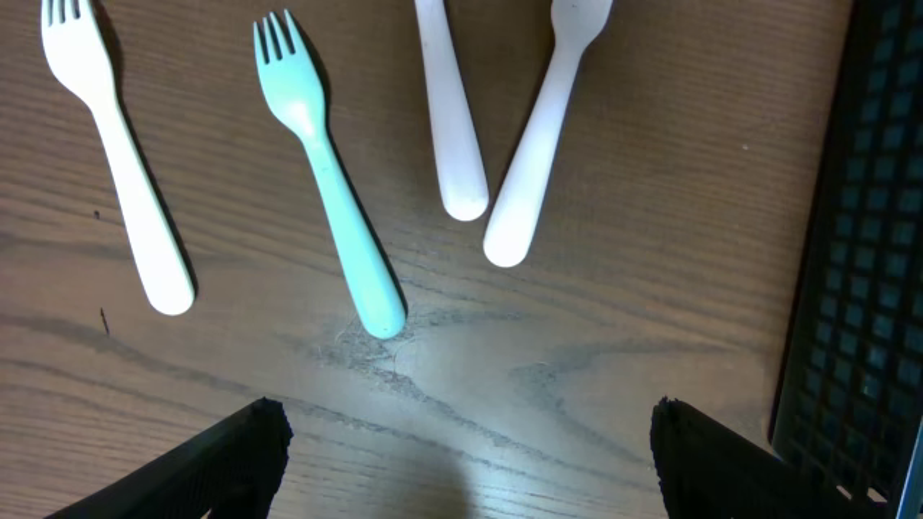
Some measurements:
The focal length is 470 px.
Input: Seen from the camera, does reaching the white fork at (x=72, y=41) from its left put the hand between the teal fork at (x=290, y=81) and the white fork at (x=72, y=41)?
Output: no
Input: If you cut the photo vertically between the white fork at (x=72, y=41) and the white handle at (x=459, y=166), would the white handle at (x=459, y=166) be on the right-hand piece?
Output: yes
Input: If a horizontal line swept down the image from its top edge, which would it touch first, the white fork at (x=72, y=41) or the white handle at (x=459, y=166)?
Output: the white fork
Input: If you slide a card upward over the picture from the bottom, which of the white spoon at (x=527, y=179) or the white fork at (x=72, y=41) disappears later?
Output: the white fork
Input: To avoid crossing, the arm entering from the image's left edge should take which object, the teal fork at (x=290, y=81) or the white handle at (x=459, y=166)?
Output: the teal fork
